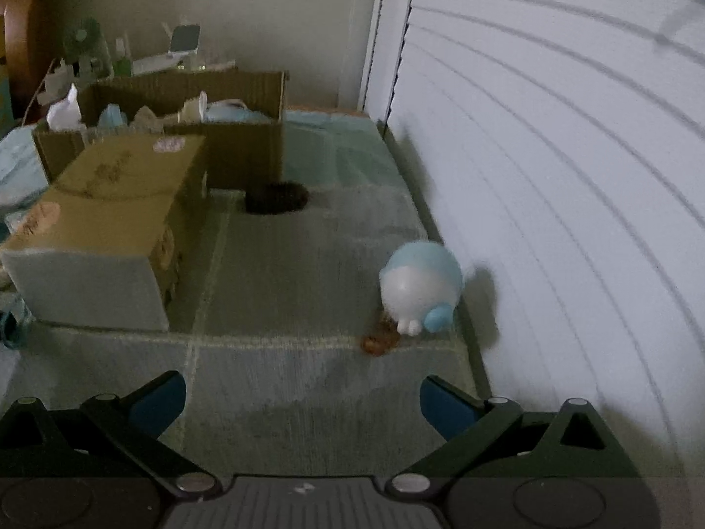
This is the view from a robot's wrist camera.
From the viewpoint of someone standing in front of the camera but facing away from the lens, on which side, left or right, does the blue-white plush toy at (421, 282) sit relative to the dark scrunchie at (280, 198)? right
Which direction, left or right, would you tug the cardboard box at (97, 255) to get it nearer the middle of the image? right
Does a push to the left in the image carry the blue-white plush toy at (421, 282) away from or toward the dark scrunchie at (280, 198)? toward
